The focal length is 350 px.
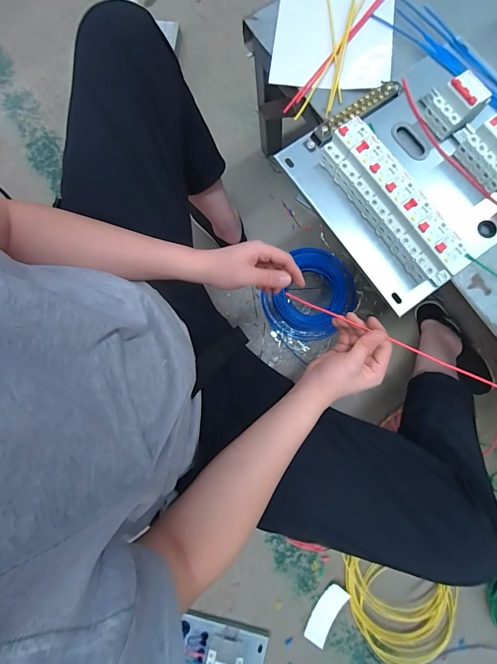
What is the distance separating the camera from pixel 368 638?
957 mm

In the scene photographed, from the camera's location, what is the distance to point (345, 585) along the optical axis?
3.123ft

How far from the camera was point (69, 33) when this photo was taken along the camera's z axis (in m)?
1.04

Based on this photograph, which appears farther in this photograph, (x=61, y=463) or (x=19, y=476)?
(x=61, y=463)

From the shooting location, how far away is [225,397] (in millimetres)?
510

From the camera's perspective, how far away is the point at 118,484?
321 mm

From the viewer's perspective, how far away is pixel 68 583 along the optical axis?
23.2 cm

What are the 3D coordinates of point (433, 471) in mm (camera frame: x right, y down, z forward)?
(273, 199, 518)

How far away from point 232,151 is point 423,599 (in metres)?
1.31

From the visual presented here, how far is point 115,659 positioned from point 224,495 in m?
0.23

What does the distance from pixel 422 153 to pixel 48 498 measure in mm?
654

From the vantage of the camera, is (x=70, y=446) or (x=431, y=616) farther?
(x=431, y=616)

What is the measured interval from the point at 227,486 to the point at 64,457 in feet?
0.76

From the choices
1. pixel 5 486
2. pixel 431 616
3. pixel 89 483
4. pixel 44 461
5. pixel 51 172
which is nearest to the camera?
pixel 5 486

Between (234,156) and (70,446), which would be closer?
(70,446)

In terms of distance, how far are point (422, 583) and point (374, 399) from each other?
0.45 meters

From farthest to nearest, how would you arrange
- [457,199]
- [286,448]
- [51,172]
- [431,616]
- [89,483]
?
[51,172]
[431,616]
[457,199]
[286,448]
[89,483]

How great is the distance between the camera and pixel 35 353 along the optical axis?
31.4 centimetres

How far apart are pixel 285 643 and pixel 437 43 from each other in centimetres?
138.3

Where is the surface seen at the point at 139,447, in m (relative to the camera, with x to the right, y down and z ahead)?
(-0.105, 0.109, 0.367)

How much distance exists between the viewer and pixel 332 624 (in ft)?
3.10

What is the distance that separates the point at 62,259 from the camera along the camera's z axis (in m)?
0.46

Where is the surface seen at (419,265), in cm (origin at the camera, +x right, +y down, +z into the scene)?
(25.0, -9.9, 47.8)
